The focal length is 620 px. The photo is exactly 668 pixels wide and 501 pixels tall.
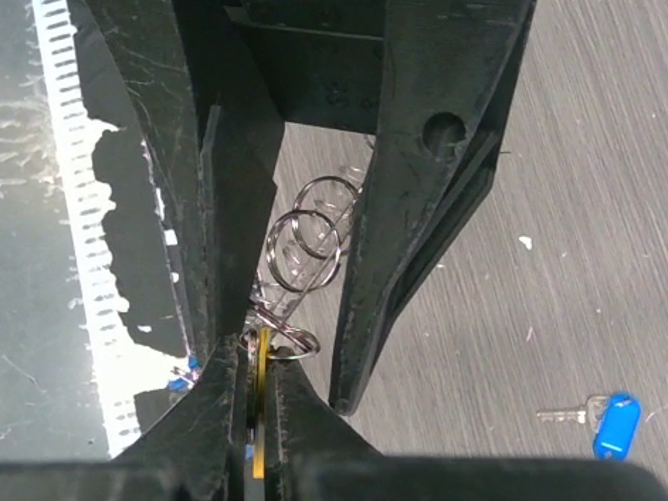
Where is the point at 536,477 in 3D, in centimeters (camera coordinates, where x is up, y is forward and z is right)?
(-1.3, 3.5, 1.1)

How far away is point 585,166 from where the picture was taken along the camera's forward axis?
46.0 centimetres

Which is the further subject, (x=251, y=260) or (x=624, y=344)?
(x=624, y=344)

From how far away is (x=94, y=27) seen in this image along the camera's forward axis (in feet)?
1.53

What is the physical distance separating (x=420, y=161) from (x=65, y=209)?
0.39 metres

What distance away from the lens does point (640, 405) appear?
432 mm

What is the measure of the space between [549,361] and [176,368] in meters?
0.26

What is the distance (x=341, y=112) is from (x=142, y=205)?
1.027ft

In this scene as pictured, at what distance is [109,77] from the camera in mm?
459

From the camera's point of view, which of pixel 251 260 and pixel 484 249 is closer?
pixel 251 260

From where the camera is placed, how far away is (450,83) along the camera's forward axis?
10.7cm

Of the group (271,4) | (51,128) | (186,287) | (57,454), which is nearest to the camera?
(271,4)

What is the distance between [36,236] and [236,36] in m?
0.37

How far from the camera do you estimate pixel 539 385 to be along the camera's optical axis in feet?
1.42

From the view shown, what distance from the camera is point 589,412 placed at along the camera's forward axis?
430 mm

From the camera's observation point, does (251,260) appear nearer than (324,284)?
Yes

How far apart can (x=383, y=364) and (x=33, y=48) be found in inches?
14.17

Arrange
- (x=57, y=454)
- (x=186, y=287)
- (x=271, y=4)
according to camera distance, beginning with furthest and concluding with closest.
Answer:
(x=57, y=454), (x=186, y=287), (x=271, y=4)

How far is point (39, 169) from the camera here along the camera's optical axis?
0.45 m

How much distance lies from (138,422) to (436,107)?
37.7 cm

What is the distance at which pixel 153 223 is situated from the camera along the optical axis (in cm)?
44.3

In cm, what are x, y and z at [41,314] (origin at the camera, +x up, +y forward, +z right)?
(-4.7, 43.1, -21.5)

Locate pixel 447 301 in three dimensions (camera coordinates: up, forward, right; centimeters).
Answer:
(-3.6, 44.1, 7.8)
